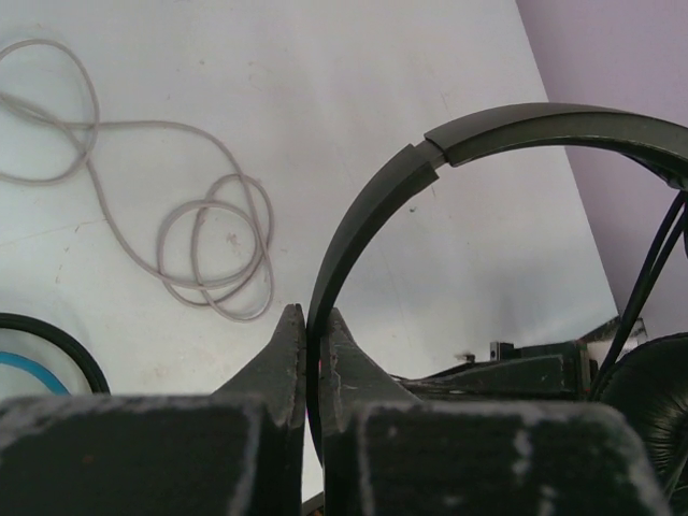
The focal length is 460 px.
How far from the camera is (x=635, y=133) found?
0.102 m

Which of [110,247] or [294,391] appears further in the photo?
[110,247]

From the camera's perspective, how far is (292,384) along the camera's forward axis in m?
0.084

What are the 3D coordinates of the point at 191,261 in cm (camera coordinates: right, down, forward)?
(-14.4, 0.4, 43.0)

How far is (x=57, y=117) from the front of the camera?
391mm

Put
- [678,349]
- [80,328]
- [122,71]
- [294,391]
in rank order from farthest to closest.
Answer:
[122,71] > [80,328] > [678,349] > [294,391]

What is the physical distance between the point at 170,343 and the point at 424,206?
0.351m

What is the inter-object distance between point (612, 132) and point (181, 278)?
1.268 feet

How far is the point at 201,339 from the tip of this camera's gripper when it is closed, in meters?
0.305

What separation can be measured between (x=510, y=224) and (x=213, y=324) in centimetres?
45.3

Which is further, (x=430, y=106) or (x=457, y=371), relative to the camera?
(x=430, y=106)

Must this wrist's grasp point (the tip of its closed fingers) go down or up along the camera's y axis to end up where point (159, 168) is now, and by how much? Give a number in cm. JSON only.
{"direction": "up", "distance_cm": 10.3}

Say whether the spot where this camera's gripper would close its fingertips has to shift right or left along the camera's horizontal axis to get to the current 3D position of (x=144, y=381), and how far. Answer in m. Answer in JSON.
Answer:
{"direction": "left", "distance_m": 0.164}

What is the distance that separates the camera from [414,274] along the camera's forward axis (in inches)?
22.42

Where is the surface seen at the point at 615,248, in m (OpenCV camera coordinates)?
(0.457, -0.015, 0.797)

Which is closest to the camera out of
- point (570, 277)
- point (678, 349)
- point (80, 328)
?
point (678, 349)

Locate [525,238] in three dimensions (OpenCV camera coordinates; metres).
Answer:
(0.265, -0.029, 0.690)

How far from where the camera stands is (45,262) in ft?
1.204

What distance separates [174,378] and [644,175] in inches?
29.18

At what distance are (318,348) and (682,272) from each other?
0.825 meters

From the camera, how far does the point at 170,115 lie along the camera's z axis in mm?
445

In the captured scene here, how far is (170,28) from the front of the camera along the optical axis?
461 millimetres

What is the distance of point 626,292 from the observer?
2.617 ft

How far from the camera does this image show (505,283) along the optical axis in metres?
0.653

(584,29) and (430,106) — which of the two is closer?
(430,106)

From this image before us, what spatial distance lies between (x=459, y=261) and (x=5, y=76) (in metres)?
0.522

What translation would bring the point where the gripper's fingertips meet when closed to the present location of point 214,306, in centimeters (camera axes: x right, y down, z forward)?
(-11.3, 2.8, 28.0)
